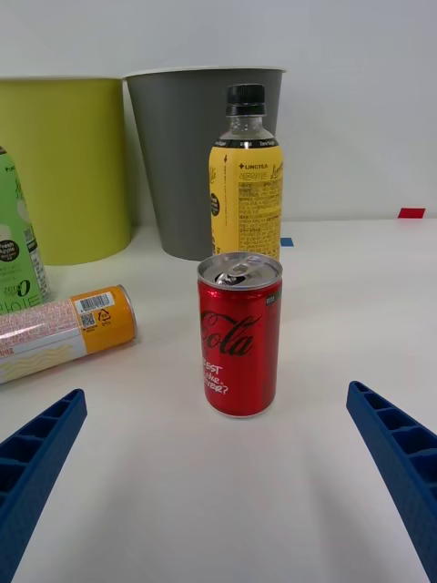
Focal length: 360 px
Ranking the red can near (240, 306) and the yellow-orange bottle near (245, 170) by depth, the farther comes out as the yellow-orange bottle.
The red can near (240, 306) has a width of 4.9 cm.
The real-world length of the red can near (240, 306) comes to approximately 11.0 cm.
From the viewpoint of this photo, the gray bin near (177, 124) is 39.8 cm away.
